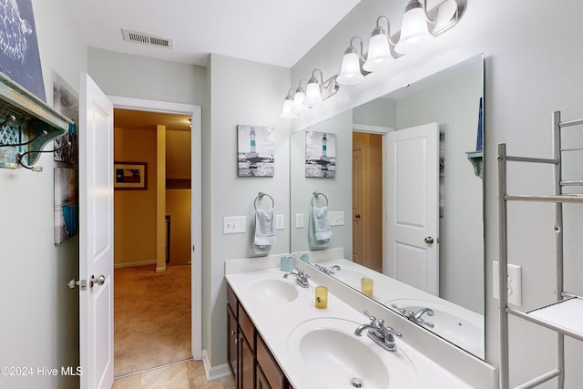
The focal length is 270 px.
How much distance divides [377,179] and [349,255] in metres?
0.52

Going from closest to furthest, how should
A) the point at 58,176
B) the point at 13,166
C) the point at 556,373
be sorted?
1. the point at 556,373
2. the point at 13,166
3. the point at 58,176

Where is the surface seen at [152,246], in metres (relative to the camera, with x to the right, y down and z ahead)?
(-2.65, 0.99, 5.11)

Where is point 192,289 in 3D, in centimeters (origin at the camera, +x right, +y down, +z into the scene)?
(-85, 82, 230)

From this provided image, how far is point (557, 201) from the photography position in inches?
20.5

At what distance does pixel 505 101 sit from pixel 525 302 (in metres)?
0.62

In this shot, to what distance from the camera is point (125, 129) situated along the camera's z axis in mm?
4875

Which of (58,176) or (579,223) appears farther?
(58,176)

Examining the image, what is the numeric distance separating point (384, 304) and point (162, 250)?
14.3 ft

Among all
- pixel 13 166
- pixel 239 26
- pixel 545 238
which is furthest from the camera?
pixel 239 26

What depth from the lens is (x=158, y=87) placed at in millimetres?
2150

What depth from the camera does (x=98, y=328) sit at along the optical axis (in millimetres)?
1655

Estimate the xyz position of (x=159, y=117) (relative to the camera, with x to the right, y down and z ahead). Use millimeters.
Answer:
(-2006, -1166, 4082)

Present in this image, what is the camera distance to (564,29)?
71cm

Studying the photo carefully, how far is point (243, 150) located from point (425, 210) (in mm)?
1415

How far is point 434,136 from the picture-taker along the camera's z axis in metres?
1.09

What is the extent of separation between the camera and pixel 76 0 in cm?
148

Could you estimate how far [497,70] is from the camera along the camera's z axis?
861 mm

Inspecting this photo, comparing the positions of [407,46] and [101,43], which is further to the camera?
[101,43]

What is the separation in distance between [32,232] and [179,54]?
1.56m

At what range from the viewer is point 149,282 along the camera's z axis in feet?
13.6

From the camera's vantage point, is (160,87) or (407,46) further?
(160,87)

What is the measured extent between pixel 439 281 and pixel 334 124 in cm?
111
